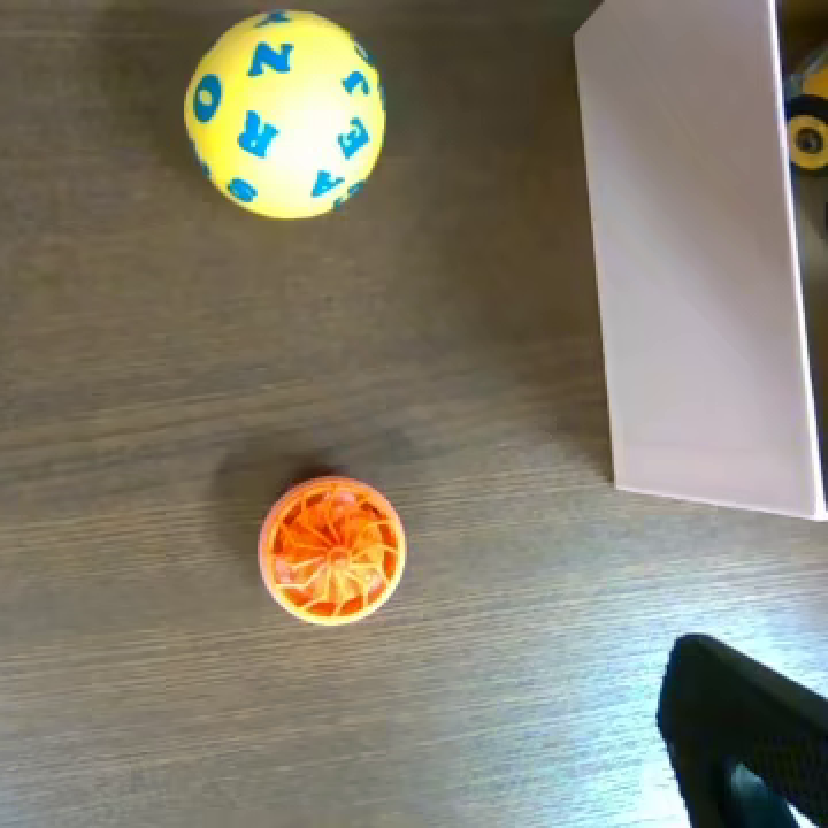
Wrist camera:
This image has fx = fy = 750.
Q: How much more forward travel do the fingers need to be level with the yellow ball @ [284, 95]?
A: Estimated 17.2 centimeters.
Q: Which way and how far, horizontally and vertically, to line the fingers up with the yellow ball @ [284, 95]?
A: Adjust 0.9 centimeters left and 6.0 centimeters up.
Q: How far from the tips of my gripper is the orange ridged disc @ [330, 550]?
A: About 16.3 centimeters.
